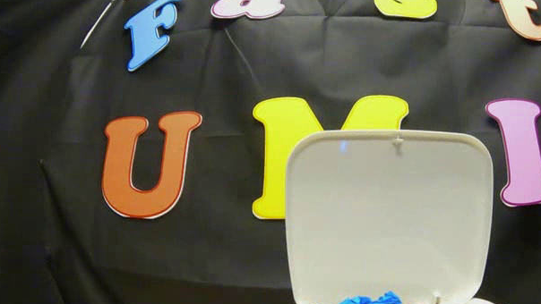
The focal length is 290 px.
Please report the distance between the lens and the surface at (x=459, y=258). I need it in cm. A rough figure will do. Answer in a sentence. The surface at (x=459, y=258) sits 18 cm from the camera.
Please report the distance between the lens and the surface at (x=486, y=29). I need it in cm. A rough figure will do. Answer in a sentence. The surface at (x=486, y=29) sits 58 cm from the camera.
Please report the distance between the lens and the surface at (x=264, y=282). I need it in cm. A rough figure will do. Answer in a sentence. The surface at (x=264, y=282) sits 52 cm from the camera.
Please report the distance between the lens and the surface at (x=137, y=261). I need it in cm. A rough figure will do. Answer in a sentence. The surface at (x=137, y=261) sits 58 cm from the camera.
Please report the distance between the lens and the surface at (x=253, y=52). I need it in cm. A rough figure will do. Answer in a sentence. The surface at (x=253, y=52) sits 67 cm from the camera.
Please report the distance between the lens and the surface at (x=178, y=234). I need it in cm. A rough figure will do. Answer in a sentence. The surface at (x=178, y=234) sits 58 cm from the camera.
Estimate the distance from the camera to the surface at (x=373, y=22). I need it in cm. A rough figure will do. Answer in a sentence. The surface at (x=373, y=22) is at a depth of 65 cm.
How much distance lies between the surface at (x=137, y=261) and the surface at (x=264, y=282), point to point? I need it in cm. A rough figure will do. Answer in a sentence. A straight line from the surface at (x=137, y=261) to the surface at (x=264, y=282) would be 32 cm long.
